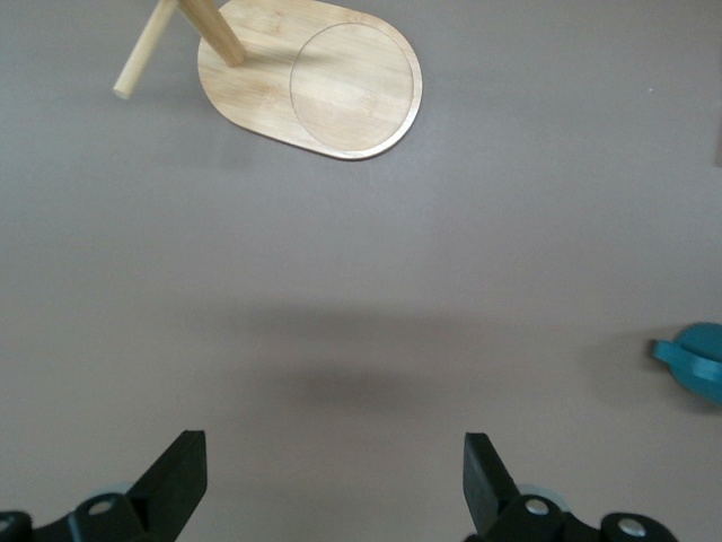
What's the along-axis gap between the gripper tips and the handle at (159, 19) (centimeters)?

14.0

Up or down in the image to point at the handle at (159, 19)?

up

If the gripper were to line up with the handle at (159, 19), would it shift left or right?

left

